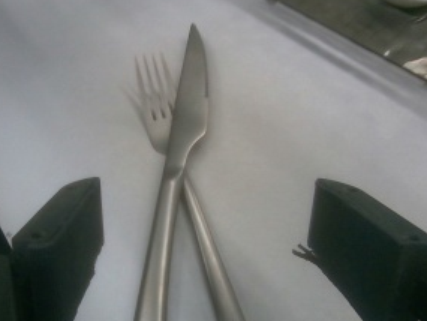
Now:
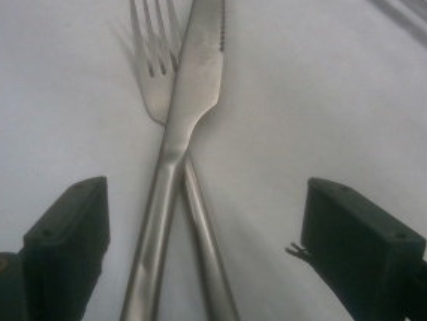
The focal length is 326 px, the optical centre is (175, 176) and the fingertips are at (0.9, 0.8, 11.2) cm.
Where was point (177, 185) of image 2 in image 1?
[178, 197]
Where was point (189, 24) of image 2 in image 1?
[181, 80]
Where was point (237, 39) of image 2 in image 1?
[218, 89]
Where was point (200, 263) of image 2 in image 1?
[202, 268]
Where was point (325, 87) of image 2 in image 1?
[292, 118]
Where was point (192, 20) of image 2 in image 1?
[183, 76]
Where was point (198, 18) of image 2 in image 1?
[188, 75]
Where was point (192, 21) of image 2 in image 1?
[183, 78]
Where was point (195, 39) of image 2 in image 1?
[186, 90]
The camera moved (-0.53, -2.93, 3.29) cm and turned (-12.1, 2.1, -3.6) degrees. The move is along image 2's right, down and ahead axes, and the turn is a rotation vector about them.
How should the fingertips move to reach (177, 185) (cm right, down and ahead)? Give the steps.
In image 1: (178, 197)
Lens distortion: small
Without the rotation = (178, 197) rotated by (12.1, -2.1, 3.6) degrees = (167, 128)
Parallax in y = 128 - 185 = -57 px
Pixels from centre = 128 - 176 = -48 px
Depth = (focal length · move down - pixels from centre · move ahead) / parallax = (326 · (-2.93) - (-48) · 3.29) / (-57) = (-955.18 - (-157.92)) / (-57) = -797.26 / (-57) = 14.0 cm
Right of the camera = (x - centre x) · depth / focal length = (177 - 175) · 14.0 / 326 = 0.1 cm
Down from the camera = (y - centre y) · depth / focal length = (185 - 176) · 14.0 / 326 = 0.4 cm
From the fingertips = (right, down, depth) - fingertips = (0.1, 0.4, 14.0) - (0.9, 0.8, 11.2) = (-0.8, -0.4, 2.8) cm
Would the fingertips close on that exact spot? no
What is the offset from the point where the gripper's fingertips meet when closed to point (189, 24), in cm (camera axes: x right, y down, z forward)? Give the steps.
In image 1: (181, 80)
Lens distortion: small
Without the rotation = (181, 80) rotated by (12.1, -2.1, 3.6) degrees = (178, -1)
Parallax in y = -1 - 24 = -25 px
Pixels from centre = -1 - 176 = -177 px
Depth = (focal length · move down - pixels from centre · move ahead) / parallax = (326 · (-2.93) - (-177) · 3.29) / (-25) = (-955.18 - (-582.33)) / (-25) = -372.85 / (-25) = 14.9 cm
Right of the camera = (x - centre x) · depth / focal length = (189 - 175) · 14.9 / 326 = 0.6 cm
Down from the camera = (y - centre y) · depth / focal length = (24 - 176) · 14.9 / 326 = -6.9 cm
From the fingertips = (right, down, depth) - fingertips = (0.6, -6.9, 14.9) - (0.9, 0.8, 11.2) = (-0.3, -7.7, 3.7) cm
Would the fingertips close on that exact spot? no
